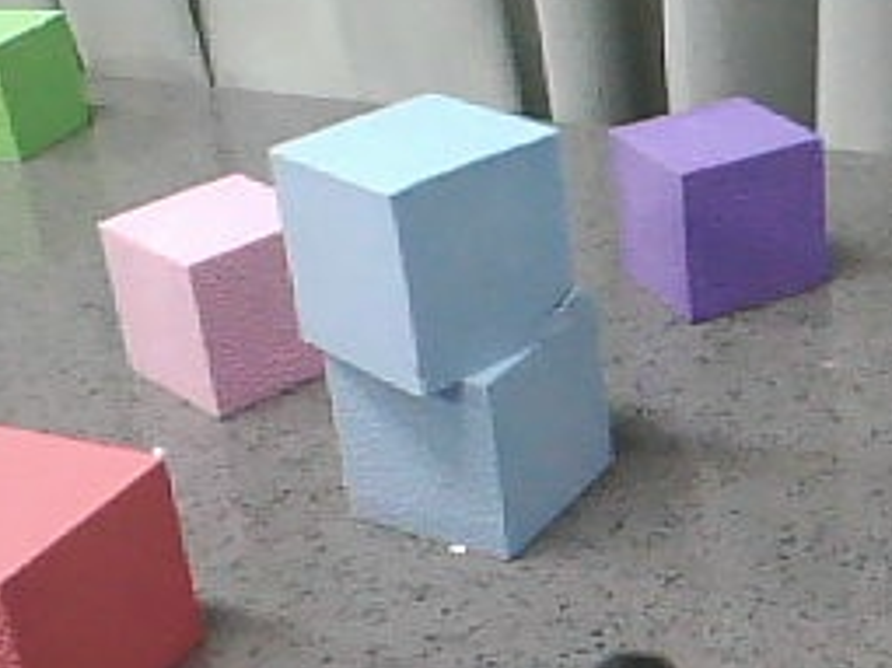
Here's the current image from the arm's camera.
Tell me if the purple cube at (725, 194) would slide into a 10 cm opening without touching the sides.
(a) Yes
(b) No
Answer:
a
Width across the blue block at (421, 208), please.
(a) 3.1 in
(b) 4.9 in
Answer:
a
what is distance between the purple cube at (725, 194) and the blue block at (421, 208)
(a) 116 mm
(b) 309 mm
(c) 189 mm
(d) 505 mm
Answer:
c
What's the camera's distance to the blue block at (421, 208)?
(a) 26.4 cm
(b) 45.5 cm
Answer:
b
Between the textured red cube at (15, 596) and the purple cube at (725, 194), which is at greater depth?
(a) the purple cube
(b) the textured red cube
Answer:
a
